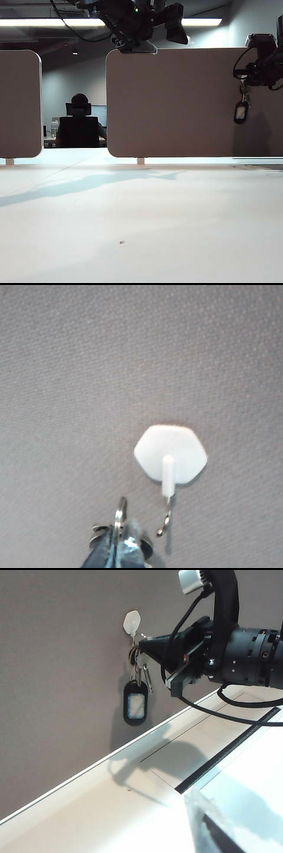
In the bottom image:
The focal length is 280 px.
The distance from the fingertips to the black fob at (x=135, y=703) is 353 mm.
